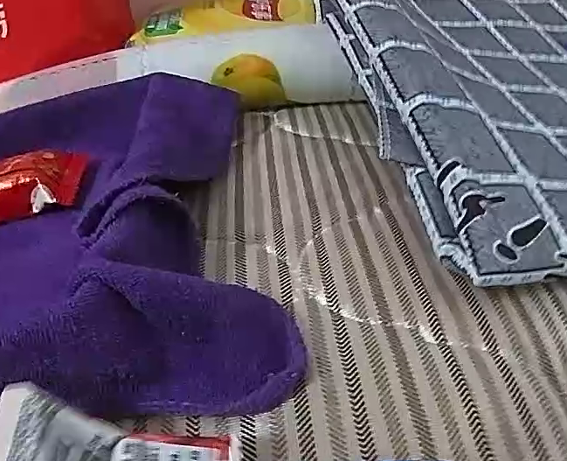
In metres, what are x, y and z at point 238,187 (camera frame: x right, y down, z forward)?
(-0.021, -0.021, 0.253)

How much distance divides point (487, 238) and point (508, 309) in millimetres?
27

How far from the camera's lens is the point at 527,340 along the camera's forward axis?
0.522ft

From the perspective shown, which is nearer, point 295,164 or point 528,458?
point 528,458

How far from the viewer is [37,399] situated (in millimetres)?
128

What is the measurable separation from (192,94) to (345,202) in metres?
0.11

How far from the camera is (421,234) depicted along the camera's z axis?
213mm

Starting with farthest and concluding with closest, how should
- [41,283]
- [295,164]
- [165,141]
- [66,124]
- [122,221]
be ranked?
[66,124], [295,164], [165,141], [41,283], [122,221]

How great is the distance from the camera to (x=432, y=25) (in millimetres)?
311

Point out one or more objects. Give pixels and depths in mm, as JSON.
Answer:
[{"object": "checked grey cushion", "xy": [556, 106], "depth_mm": 248}]

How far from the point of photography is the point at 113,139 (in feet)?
0.94

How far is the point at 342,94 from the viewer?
0.33m

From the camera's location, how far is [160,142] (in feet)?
0.73

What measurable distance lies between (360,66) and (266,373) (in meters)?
0.20

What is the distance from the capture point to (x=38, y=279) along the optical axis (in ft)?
0.64

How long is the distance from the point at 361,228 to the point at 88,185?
13.4 cm

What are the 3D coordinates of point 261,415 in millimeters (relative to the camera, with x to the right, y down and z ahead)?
(-7, 51, 143)

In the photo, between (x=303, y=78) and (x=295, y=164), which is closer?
(x=295, y=164)
